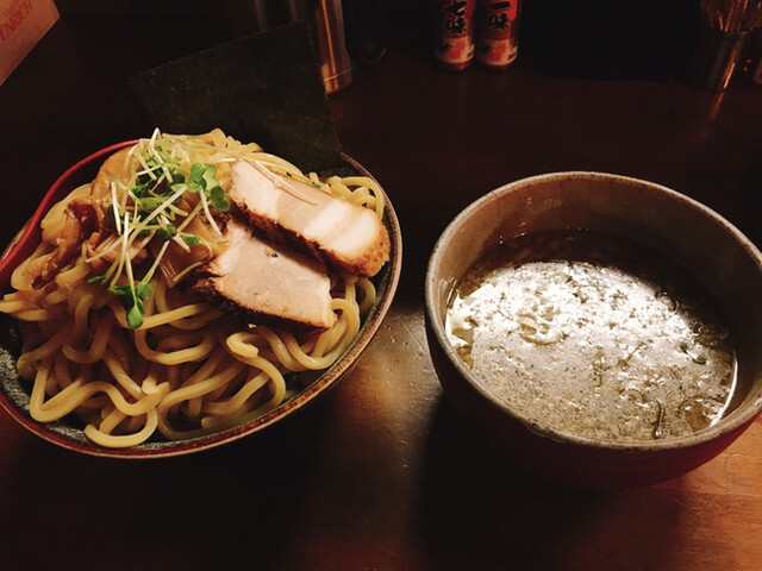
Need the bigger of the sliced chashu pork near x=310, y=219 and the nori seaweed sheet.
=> the nori seaweed sheet
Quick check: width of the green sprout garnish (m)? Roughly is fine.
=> 0.04 m
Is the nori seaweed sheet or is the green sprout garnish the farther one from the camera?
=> the nori seaweed sheet
